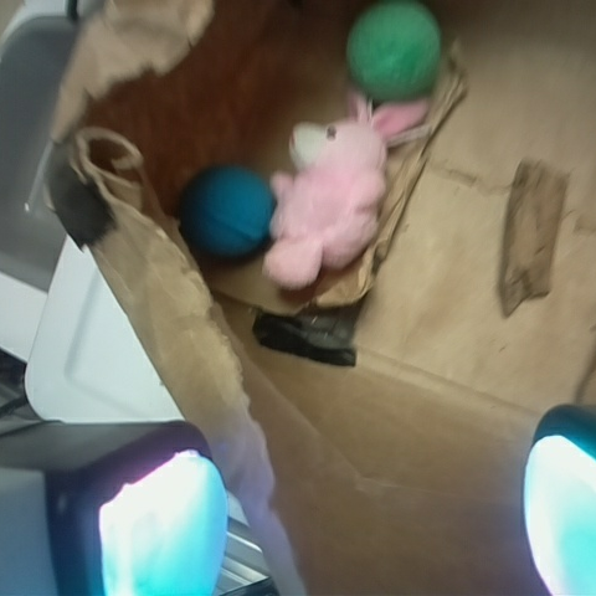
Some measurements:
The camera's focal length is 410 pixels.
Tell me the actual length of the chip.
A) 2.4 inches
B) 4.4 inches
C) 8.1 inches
A
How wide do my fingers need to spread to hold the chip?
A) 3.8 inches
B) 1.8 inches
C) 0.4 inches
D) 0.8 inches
D
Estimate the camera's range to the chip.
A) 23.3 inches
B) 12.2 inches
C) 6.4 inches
C
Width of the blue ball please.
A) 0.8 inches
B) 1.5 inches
B
